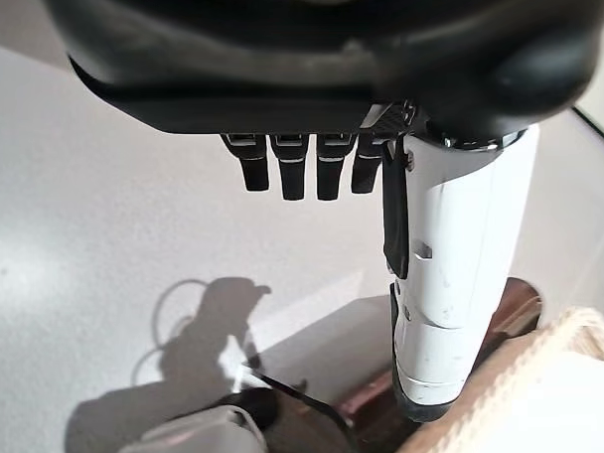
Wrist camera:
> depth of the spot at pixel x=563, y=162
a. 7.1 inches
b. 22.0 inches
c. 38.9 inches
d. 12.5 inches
c
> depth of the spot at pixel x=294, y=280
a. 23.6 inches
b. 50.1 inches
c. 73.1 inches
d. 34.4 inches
a
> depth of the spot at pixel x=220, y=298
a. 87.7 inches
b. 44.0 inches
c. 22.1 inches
c
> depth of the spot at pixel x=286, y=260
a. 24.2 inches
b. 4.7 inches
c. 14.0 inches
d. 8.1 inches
a
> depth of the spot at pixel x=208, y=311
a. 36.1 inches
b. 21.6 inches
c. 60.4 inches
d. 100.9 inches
b
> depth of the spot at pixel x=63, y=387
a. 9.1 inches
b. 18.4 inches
b
